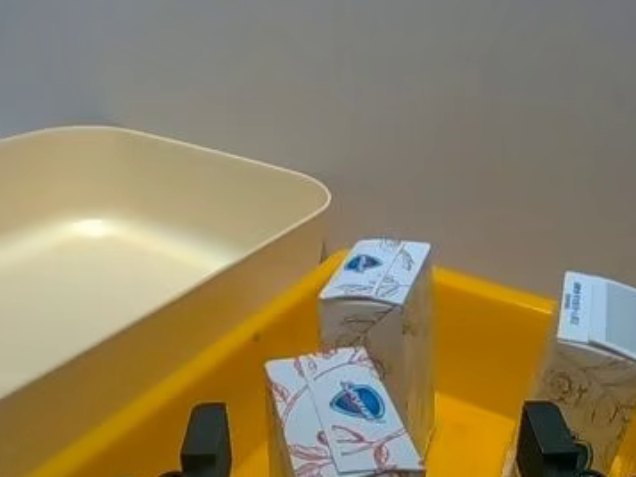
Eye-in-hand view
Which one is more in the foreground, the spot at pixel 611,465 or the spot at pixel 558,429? The spot at pixel 558,429
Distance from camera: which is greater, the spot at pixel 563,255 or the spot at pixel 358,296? The spot at pixel 563,255
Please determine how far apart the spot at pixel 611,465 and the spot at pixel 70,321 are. 12.6 inches
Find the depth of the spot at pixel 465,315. 14.2 inches
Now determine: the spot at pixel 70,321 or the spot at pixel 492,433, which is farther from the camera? The spot at pixel 70,321
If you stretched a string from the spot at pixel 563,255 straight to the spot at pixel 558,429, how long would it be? 10.3 inches
